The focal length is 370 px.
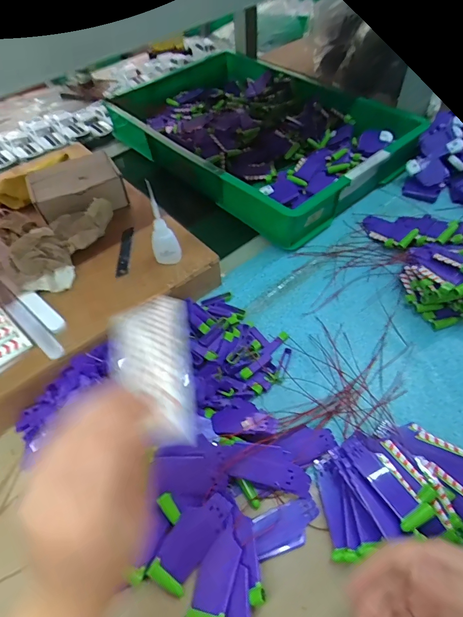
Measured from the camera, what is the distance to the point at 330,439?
16.03 inches

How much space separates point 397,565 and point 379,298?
33.0 centimetres

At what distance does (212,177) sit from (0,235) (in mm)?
330

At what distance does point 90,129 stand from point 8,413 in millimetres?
618

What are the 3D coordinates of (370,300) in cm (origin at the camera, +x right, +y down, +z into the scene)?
(19.6, -1.1, 51.6)

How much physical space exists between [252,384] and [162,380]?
200 mm

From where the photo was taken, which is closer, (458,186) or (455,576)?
(455,576)

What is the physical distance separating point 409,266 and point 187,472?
15.71 inches

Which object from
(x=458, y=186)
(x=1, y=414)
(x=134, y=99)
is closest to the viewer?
(x=1, y=414)

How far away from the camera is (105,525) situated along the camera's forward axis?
0.18 m

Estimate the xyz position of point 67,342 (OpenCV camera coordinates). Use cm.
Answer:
(-19.3, 4.0, 42.9)

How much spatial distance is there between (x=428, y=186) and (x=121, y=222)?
496mm

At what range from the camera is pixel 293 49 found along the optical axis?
30.81 inches

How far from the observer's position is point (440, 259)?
513 mm

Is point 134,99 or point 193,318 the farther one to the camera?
point 134,99

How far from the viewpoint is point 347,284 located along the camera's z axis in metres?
0.53

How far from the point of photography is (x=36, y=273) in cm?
47.0

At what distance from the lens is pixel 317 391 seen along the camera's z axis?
43.1cm

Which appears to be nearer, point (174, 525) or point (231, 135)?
point (174, 525)

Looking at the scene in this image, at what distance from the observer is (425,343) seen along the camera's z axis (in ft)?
1.60

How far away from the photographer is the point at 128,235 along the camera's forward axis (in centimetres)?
53.6

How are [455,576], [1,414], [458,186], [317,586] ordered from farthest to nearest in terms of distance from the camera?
[458,186], [1,414], [317,586], [455,576]

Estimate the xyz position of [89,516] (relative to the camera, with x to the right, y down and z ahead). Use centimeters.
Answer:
(-7.1, 10.4, 18.3)
